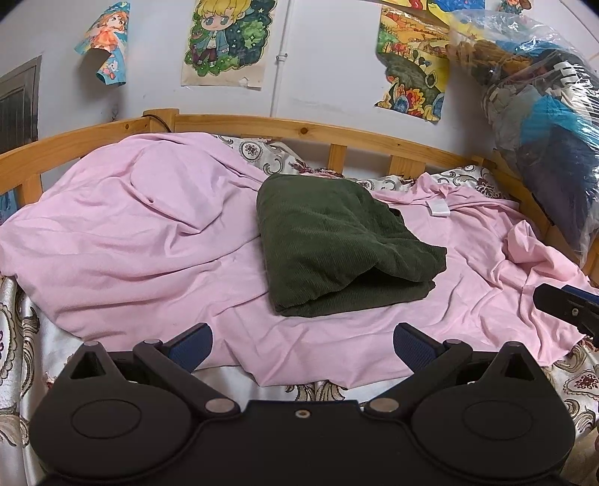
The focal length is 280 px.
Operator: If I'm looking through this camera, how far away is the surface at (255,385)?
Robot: 25.3 cm.
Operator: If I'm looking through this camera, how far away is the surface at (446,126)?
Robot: 79.7 cm.
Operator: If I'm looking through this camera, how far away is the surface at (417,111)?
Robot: 77.7 cm.
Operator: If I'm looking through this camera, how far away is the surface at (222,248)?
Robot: 43.3 cm.
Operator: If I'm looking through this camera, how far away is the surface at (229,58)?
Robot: 66.8 cm.
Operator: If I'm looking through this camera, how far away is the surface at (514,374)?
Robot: 6.9 cm.
